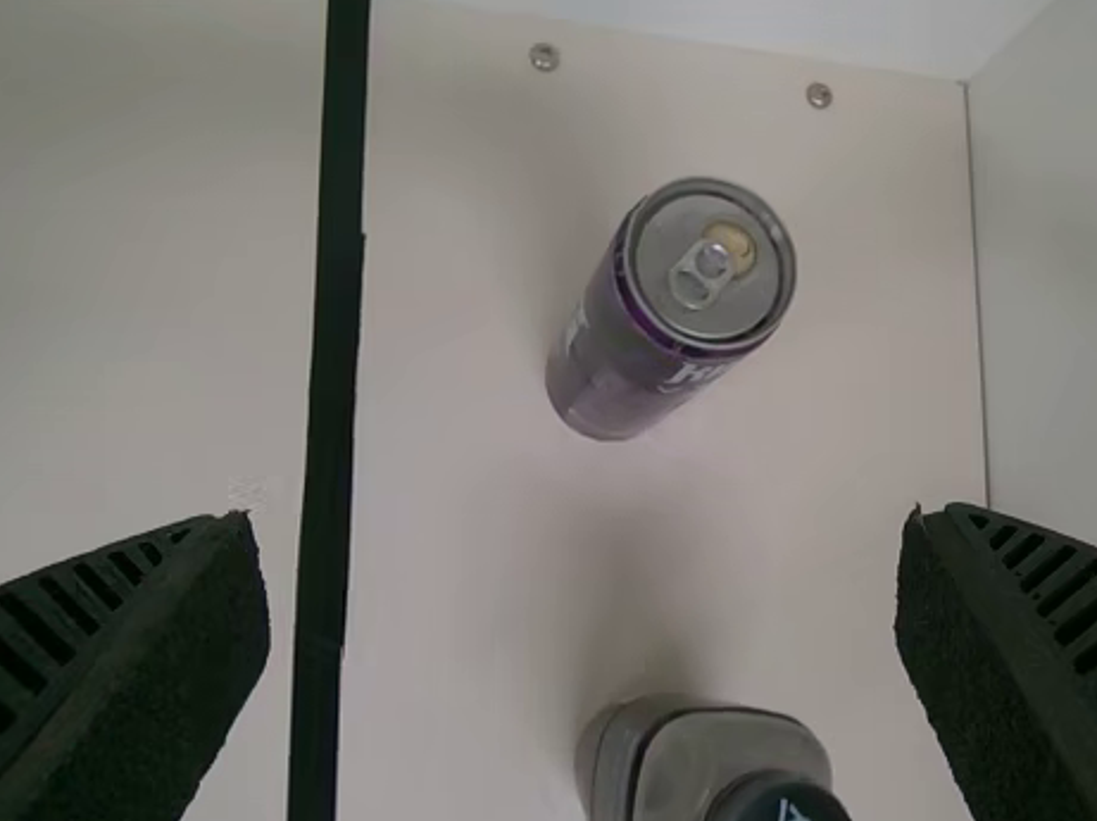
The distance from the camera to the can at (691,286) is 0.278m.
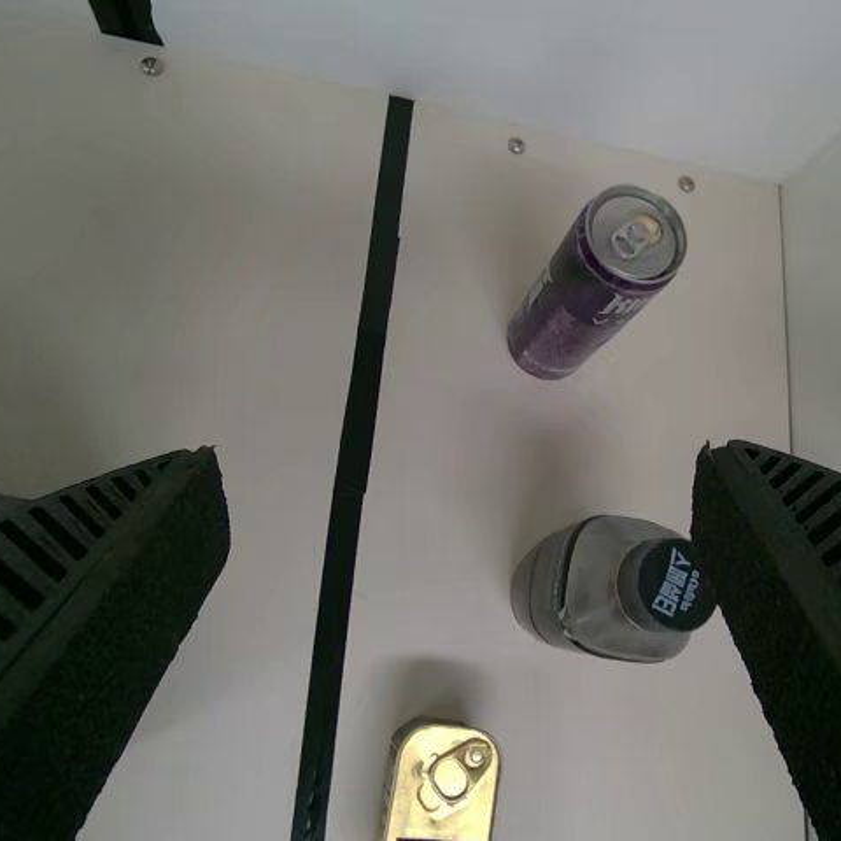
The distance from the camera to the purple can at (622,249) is 0.336m.
